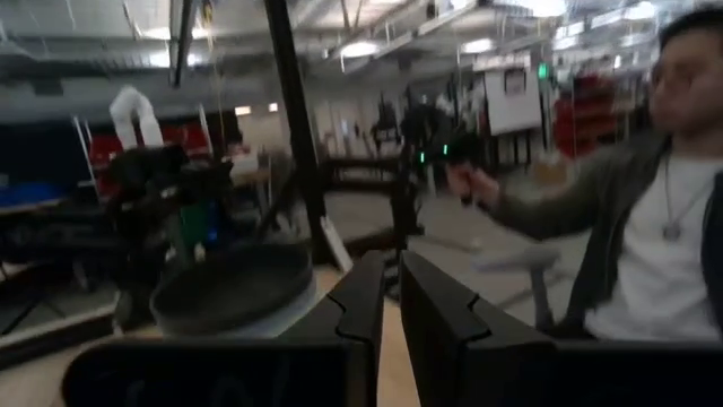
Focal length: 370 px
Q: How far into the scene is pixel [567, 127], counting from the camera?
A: 489.4 centimetres.
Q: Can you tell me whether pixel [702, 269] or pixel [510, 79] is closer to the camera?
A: Pixel [702, 269].
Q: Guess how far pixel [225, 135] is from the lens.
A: 425.0 centimetres.
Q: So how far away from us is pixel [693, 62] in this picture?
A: 70.0 centimetres.
